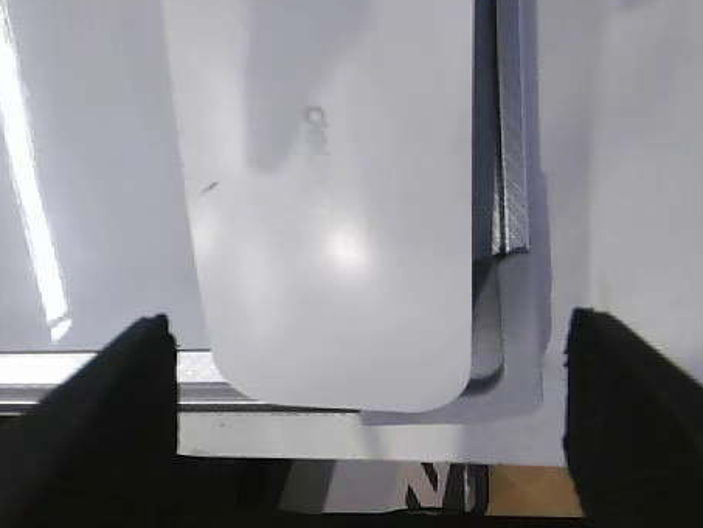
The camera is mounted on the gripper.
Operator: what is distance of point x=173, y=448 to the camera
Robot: 4.8 in
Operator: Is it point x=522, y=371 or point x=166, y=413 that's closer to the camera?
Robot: Point x=166, y=413
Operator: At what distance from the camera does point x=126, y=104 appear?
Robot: 7.8 in
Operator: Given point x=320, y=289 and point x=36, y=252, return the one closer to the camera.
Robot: Point x=320, y=289
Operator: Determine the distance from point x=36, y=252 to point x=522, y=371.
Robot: 5.5 in
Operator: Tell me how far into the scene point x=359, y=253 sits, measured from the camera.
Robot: 6.4 in
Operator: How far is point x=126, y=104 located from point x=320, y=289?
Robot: 3.0 in
